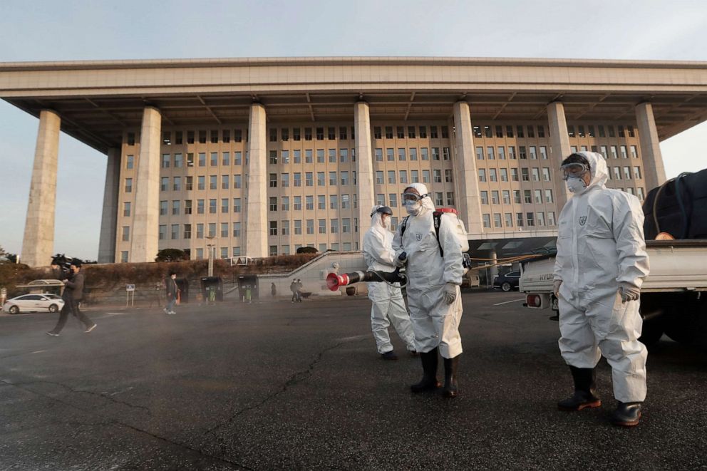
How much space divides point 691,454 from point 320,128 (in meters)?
48.3

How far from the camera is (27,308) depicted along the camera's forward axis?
74.0 ft

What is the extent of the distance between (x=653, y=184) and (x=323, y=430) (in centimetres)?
5077

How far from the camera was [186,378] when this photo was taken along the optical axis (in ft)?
13.9

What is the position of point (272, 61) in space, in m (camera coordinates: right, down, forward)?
(-8.43, -18.12, 37.88)

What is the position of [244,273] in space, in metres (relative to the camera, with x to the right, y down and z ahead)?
(-9.88, 3.47, 32.81)

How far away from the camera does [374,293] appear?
5.40 m

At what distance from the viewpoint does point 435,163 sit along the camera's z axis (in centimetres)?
4722

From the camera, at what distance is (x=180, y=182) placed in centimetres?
4562

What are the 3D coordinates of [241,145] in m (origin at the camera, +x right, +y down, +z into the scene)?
(-14.28, -11.50, 46.53)

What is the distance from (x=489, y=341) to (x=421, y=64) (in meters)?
39.1

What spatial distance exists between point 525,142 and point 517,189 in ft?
22.6

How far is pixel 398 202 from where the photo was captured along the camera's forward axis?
45375 millimetres

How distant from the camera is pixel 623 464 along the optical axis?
198 cm

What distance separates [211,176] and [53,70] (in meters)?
18.1

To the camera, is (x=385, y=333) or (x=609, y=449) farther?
(x=385, y=333)

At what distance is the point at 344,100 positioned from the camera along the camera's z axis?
136ft

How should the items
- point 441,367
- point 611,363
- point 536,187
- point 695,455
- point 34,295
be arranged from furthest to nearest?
point 536,187 → point 34,295 → point 441,367 → point 611,363 → point 695,455

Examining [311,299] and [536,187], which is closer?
[311,299]

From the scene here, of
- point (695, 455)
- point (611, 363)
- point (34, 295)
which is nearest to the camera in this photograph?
point (695, 455)

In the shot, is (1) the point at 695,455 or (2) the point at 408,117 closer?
(1) the point at 695,455

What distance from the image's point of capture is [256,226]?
3756cm

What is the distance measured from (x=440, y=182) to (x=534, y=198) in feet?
40.9
